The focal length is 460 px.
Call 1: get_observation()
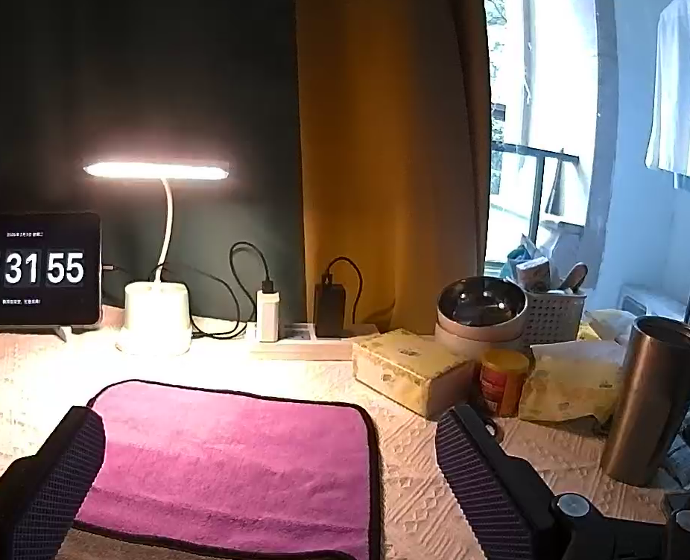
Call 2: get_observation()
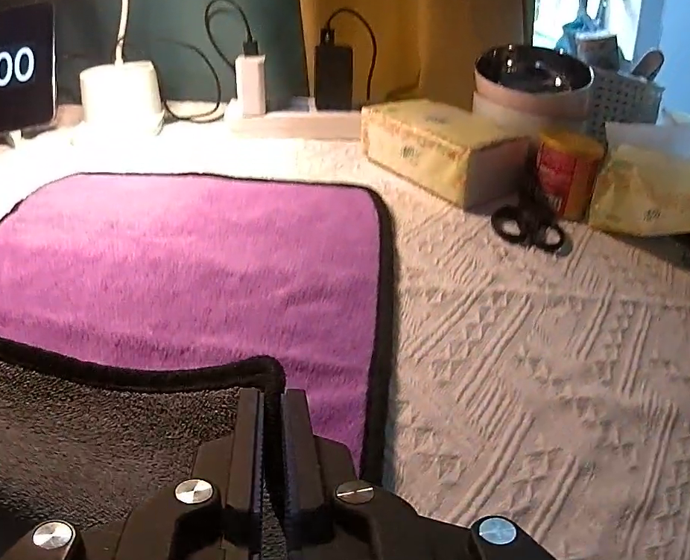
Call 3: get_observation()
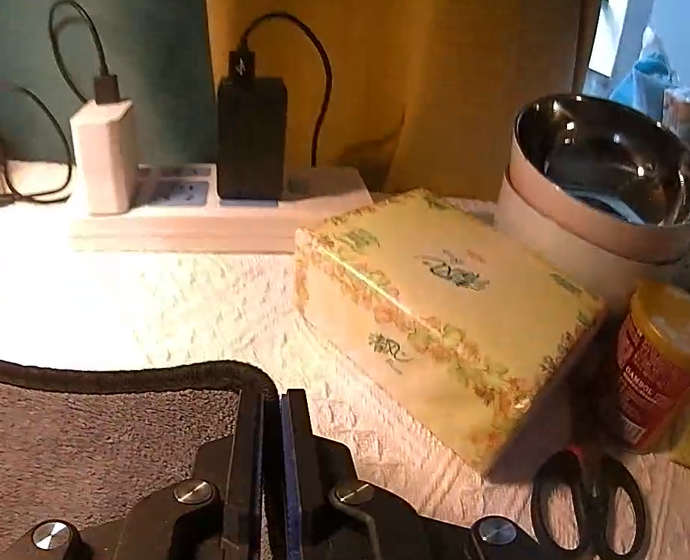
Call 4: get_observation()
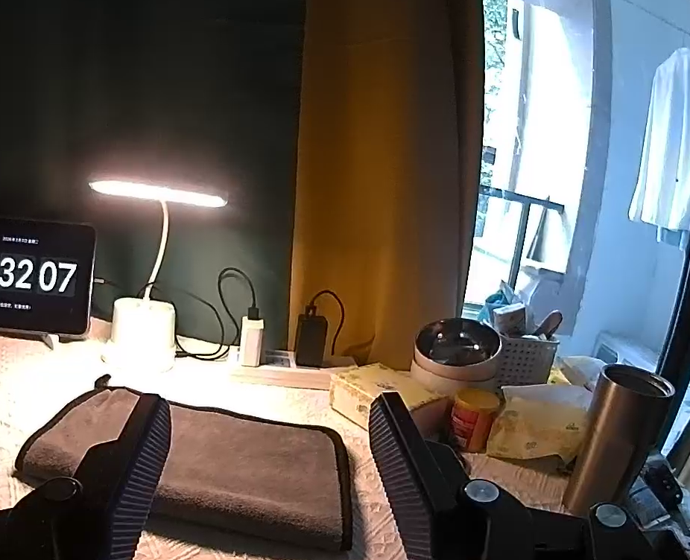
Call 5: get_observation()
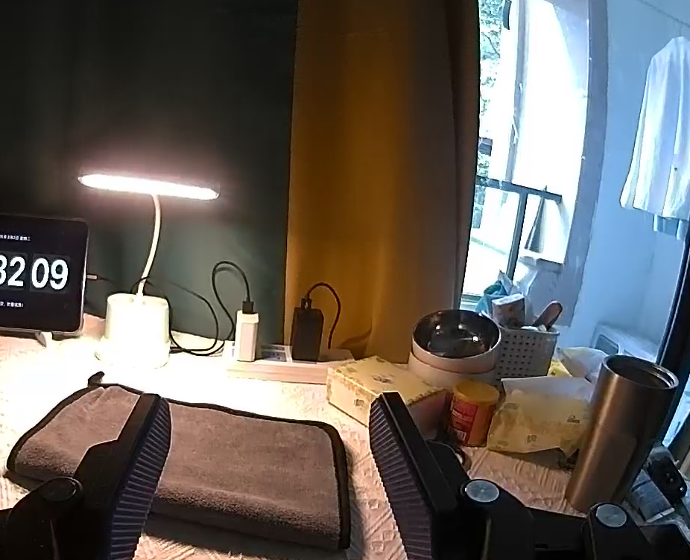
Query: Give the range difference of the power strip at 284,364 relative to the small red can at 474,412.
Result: 111 mm
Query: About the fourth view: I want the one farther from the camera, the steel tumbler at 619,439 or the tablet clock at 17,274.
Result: The tablet clock
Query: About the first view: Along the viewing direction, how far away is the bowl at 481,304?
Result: 593 mm
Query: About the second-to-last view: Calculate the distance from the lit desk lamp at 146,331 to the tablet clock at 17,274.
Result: 224 mm
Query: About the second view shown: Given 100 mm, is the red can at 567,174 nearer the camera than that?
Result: No
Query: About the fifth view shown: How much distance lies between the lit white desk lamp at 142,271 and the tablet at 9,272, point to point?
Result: 210 mm
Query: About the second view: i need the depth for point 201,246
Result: 275 mm
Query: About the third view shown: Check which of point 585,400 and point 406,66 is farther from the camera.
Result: Point 406,66
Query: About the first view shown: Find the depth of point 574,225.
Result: 2244 mm
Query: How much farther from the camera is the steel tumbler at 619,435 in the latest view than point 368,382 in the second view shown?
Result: 161 mm
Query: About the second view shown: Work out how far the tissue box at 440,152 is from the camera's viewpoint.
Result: 336 mm
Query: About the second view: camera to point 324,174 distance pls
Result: 384 mm
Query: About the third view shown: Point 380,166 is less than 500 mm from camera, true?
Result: Yes
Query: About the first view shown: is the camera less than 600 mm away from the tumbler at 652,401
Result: Yes
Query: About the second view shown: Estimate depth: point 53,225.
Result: 284 mm
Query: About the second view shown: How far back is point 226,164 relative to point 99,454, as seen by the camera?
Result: 252 mm
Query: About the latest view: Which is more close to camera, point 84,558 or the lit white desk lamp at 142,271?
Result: Point 84,558
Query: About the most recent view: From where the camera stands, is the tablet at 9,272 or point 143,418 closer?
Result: Point 143,418
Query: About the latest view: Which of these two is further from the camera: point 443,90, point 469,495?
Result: Point 443,90
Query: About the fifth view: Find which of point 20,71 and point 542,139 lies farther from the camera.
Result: Point 542,139
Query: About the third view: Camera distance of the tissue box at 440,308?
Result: 167 mm
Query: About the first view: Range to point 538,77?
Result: 2235 mm
